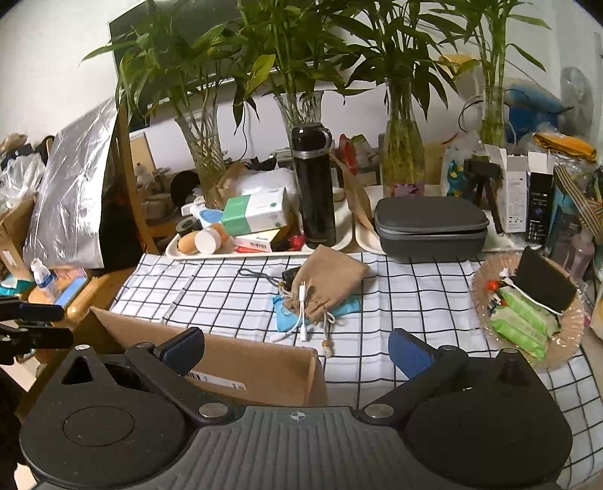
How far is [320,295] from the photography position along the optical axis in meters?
0.417

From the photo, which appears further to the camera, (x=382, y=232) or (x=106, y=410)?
(x=382, y=232)

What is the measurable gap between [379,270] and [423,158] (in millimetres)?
306

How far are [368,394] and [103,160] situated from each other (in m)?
0.836

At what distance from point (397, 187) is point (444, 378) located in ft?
1.979

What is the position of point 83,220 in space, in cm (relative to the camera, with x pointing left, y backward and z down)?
(60.8, -62.4, -11.9)

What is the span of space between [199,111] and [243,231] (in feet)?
1.034

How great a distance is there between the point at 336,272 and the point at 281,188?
0.252 m

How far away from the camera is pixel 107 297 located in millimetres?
669

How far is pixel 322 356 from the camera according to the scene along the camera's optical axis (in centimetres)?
36.8

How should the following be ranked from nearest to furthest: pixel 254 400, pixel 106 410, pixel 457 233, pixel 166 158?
pixel 106 410, pixel 254 400, pixel 457 233, pixel 166 158

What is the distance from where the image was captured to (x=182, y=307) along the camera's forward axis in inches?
19.11

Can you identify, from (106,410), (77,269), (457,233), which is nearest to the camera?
(106,410)

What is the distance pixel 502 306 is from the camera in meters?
0.336

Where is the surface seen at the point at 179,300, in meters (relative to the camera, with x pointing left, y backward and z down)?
(0.225, -0.502, 0.072)

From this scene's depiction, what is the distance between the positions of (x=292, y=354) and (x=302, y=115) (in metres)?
0.505

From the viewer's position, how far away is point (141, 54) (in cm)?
40.0

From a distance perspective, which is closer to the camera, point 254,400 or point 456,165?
point 254,400

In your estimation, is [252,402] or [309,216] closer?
[252,402]

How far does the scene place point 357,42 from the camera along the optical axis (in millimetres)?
769

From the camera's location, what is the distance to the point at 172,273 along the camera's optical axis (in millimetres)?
575

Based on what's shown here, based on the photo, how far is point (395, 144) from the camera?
57.0 centimetres

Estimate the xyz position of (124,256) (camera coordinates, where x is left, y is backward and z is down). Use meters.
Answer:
(0.517, -0.727, -0.019)
